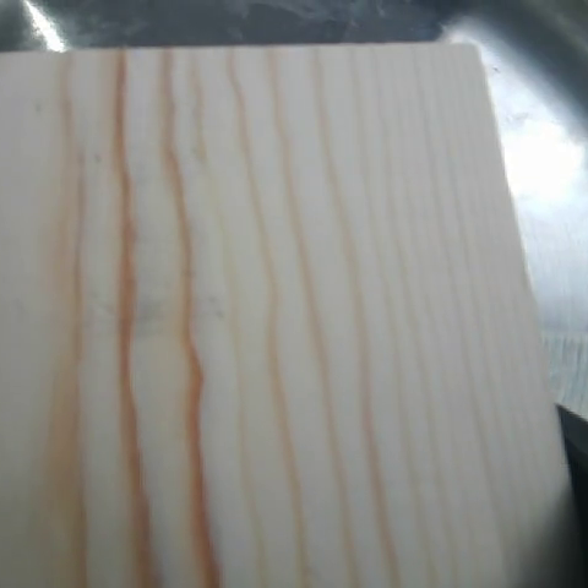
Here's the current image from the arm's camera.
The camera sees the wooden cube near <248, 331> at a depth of 8 centimetres.
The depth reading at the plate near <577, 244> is 16 centimetres.
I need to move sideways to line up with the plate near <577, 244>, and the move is 9 centimetres to the right.
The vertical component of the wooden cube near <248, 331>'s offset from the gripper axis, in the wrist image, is 4 centimetres up.
